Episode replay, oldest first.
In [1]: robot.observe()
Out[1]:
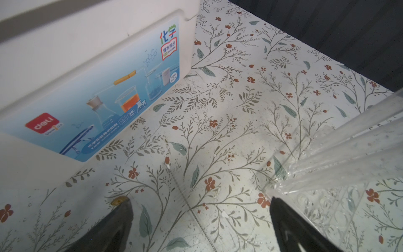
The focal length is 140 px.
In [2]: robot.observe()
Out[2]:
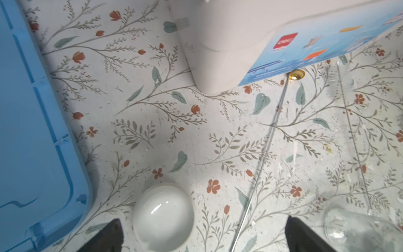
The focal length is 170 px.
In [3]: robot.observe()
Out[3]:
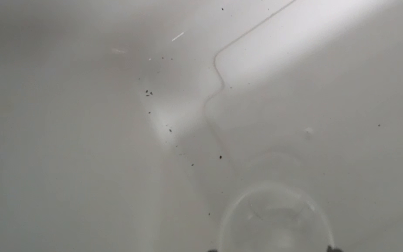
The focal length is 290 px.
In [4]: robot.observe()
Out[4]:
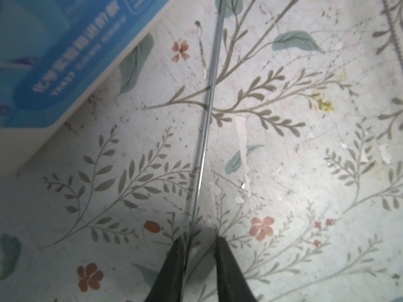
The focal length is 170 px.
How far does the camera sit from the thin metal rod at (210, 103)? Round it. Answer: 9 centimeters
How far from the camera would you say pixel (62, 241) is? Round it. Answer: 10 centimeters
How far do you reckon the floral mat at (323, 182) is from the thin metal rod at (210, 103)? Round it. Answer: 7 centimeters
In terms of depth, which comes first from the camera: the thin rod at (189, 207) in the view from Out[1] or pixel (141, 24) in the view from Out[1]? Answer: pixel (141, 24) in the view from Out[1]
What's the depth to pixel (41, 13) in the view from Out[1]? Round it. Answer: 8 centimeters
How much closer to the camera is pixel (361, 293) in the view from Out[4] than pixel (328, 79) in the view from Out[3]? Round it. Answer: 6 centimeters
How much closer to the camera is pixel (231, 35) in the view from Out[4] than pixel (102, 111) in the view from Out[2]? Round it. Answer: 12 centimeters
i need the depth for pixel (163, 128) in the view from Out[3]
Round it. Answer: 20 centimeters
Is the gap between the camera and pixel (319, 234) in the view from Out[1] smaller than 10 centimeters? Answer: yes
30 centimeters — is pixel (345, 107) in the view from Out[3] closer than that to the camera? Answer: yes
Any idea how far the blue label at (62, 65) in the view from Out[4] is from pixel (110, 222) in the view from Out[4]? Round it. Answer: 8 centimeters
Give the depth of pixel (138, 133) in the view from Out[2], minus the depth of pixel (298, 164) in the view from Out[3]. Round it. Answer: 4 centimeters
